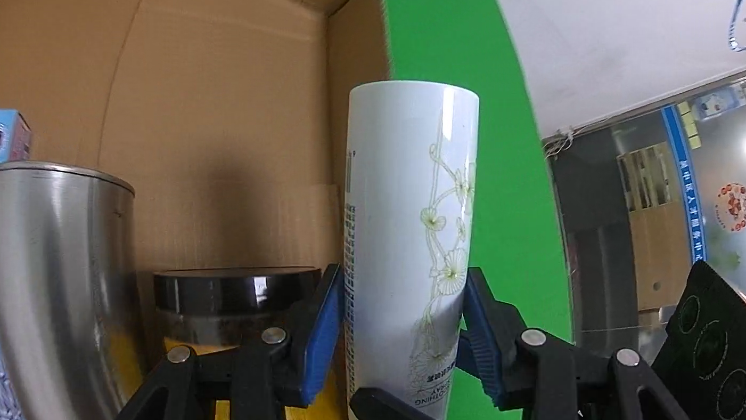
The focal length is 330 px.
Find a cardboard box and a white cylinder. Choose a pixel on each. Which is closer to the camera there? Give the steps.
Cardboard box: pixel (180, 47), depth ~ 17.0 cm
White cylinder: pixel (411, 134), depth ~ 9.2 cm
Compare the depths: 9.2 < 17.0
Answer: white cylinder
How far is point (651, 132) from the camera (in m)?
1.704
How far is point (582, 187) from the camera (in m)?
2.128
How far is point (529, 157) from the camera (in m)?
0.502
